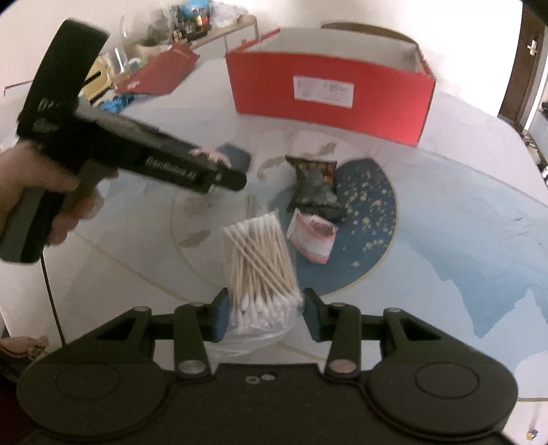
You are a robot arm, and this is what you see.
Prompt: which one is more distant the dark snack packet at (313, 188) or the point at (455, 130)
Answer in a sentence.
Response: Between the dark snack packet at (313, 188) and the point at (455, 130), the greater distance from the camera belongs to the point at (455, 130).

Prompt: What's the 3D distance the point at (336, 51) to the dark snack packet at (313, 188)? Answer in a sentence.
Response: Taking depth into account, the point at (336, 51) and the dark snack packet at (313, 188) are 362 millimeters apart.

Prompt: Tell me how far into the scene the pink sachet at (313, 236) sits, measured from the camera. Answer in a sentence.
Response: From where the picture was taken, the pink sachet at (313, 236) is about 200 millimeters away.

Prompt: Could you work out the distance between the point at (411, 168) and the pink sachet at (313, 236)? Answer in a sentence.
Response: Between the point at (411, 168) and the pink sachet at (313, 236), the distance is 179 millimeters.

